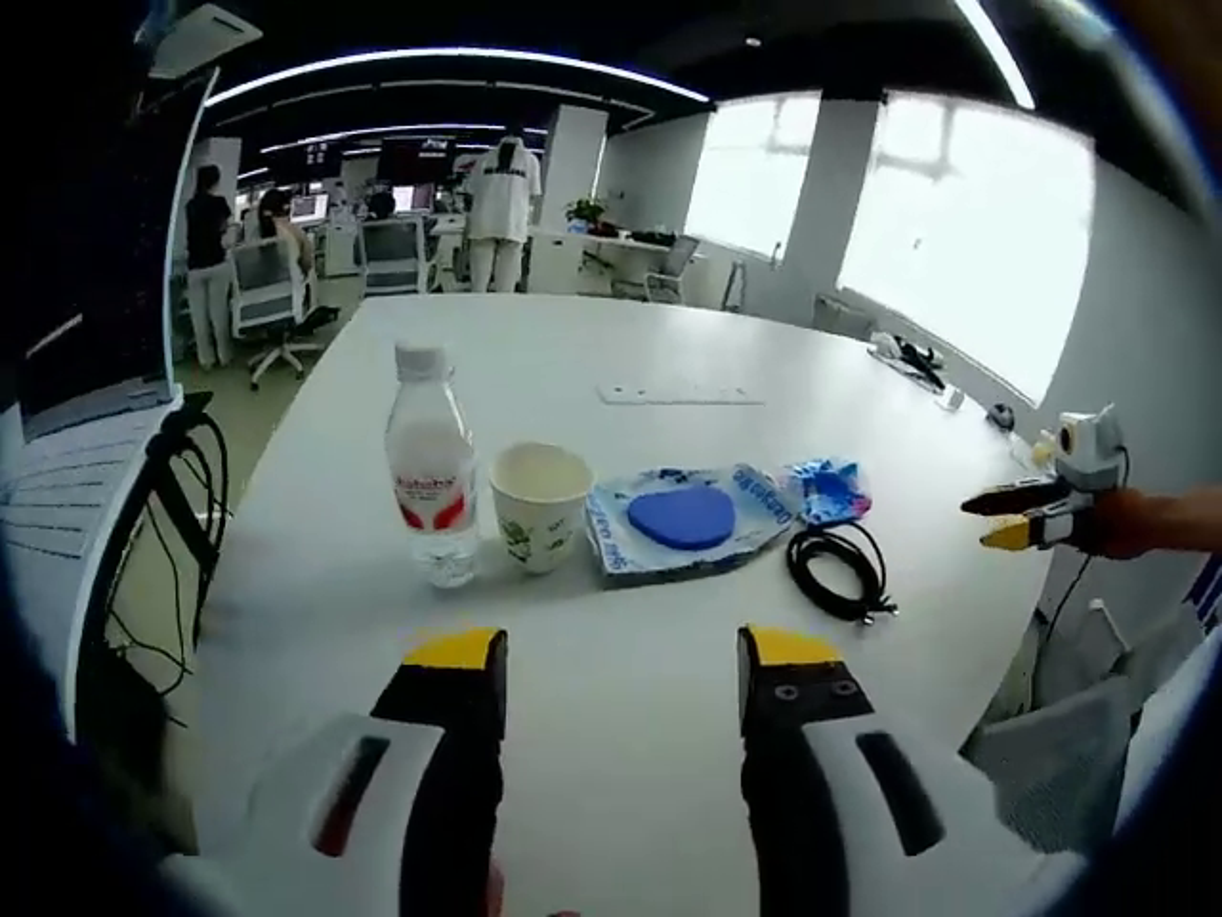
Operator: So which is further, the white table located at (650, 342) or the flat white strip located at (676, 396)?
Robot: The white table
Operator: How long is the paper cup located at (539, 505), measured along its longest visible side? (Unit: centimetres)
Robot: Approx. 9.7 cm
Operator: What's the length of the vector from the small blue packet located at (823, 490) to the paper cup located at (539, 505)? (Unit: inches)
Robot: Approx. 14.1 in
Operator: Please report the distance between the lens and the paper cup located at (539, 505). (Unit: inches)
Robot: Approx. 9.8 in
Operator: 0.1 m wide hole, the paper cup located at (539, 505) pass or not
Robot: Yes
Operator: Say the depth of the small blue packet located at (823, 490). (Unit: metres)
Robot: Approx. 0.449 m
